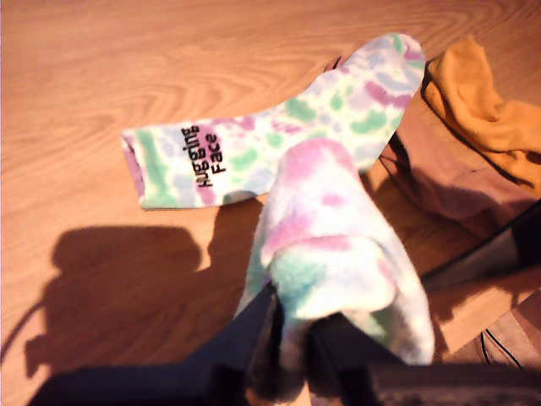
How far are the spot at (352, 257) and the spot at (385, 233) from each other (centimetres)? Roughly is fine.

They're about 2 centimetres apart.

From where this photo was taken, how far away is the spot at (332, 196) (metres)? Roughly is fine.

It's 0.12 metres away.

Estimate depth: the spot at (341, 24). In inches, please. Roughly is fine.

Estimated at 16 inches.

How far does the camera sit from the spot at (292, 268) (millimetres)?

Roughly 99 millimetres.

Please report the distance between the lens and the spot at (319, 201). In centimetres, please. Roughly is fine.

It's about 11 centimetres away.

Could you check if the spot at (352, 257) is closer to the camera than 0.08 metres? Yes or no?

No

